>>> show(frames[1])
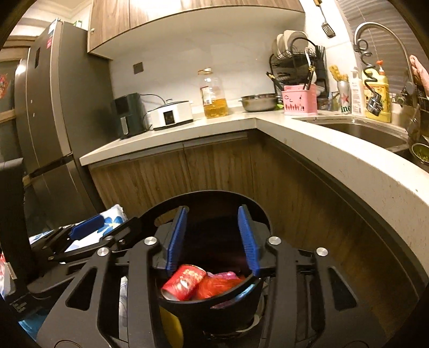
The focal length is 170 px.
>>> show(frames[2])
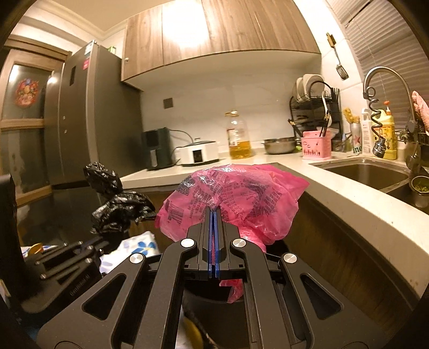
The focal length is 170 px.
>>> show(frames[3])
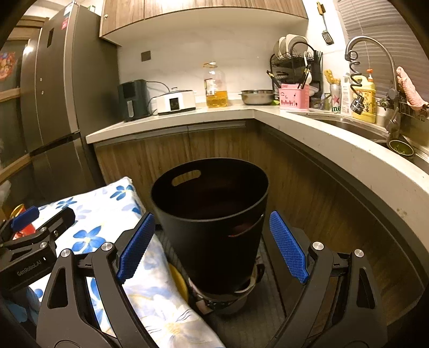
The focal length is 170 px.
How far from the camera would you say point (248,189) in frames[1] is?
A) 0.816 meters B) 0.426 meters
A)
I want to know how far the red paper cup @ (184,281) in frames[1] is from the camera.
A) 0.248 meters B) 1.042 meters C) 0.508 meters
A)
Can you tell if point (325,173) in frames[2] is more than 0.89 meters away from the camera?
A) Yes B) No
B)
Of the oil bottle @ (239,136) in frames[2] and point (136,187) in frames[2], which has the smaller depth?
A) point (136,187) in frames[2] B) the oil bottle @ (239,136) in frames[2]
A)
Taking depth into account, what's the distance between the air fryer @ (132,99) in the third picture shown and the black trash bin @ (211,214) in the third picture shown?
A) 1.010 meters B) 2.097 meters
A)
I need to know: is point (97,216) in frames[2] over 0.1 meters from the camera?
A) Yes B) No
A)
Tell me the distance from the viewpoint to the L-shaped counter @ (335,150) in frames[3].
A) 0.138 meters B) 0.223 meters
B)
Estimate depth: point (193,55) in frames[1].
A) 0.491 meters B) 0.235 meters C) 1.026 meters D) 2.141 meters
C)
